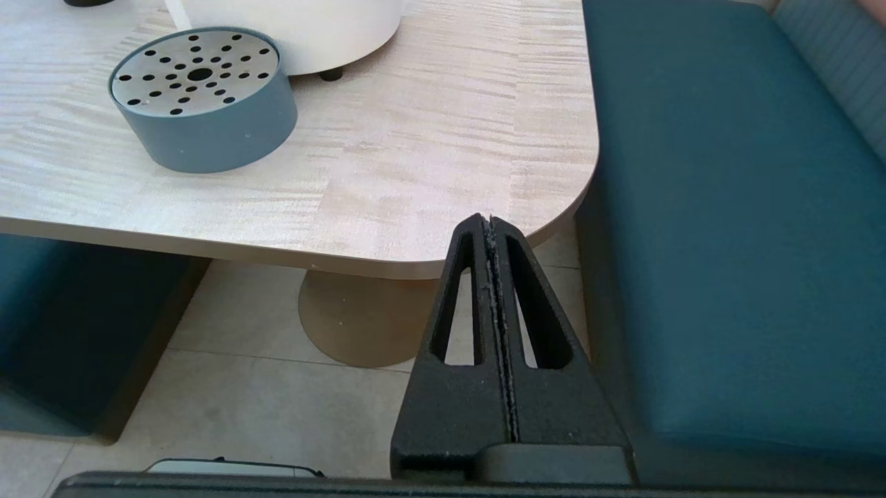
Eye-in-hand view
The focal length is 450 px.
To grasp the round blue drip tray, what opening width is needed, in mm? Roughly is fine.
112 mm
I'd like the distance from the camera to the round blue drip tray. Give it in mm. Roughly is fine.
307 mm
